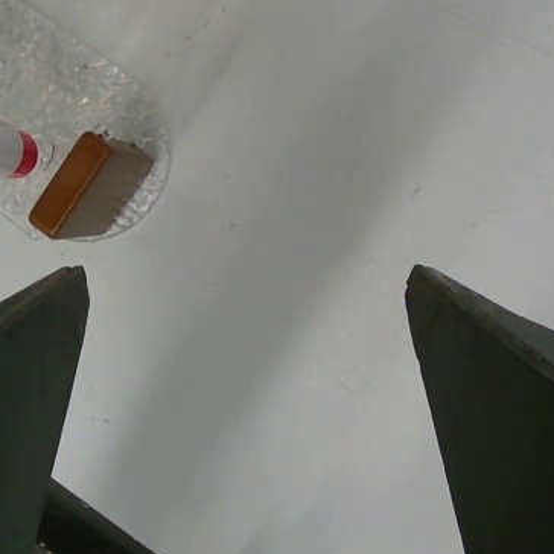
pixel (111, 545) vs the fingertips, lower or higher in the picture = lower
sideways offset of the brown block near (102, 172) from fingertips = 7.8 centimeters to the left
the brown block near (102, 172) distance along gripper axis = 13.7 centimeters
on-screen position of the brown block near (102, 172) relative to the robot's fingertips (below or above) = above
